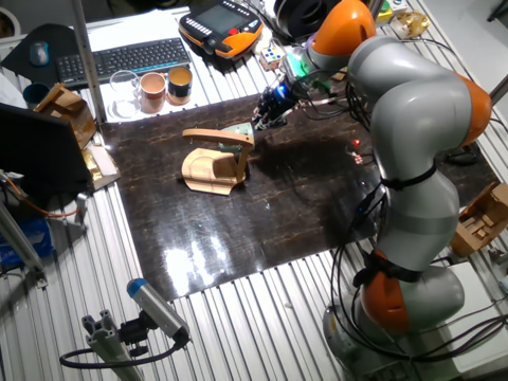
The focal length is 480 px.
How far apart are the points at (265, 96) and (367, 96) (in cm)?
42.9
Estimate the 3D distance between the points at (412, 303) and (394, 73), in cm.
45.6
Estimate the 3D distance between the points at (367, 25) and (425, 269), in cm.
57.6
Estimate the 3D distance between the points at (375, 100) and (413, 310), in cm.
43.5
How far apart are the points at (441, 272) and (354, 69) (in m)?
0.467
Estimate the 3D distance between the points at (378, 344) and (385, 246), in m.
0.310
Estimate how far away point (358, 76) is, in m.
1.014
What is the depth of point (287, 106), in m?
1.322
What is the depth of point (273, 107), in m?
1.347
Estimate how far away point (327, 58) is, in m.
1.187
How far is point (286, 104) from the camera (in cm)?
131.7
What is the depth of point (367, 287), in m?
0.979
